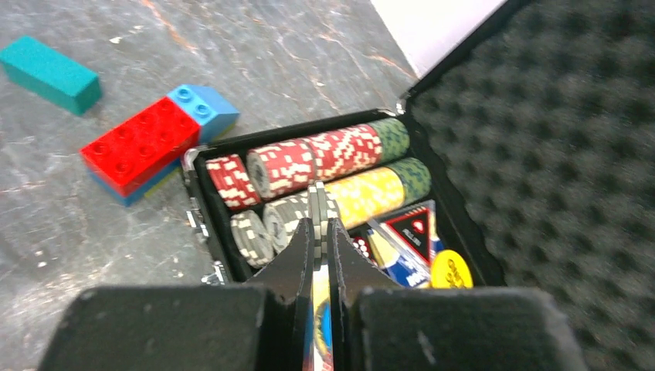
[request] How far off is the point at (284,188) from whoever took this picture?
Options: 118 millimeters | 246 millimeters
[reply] 246 millimeters
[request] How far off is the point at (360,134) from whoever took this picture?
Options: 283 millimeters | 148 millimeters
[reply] 283 millimeters
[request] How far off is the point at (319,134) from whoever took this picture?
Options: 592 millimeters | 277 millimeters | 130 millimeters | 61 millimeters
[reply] 277 millimeters
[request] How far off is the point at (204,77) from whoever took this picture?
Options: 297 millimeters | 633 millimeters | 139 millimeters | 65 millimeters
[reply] 297 millimeters
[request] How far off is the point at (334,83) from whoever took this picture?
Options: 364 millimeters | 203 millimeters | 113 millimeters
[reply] 364 millimeters
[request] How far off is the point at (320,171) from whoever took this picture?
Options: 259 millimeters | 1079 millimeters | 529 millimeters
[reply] 259 millimeters
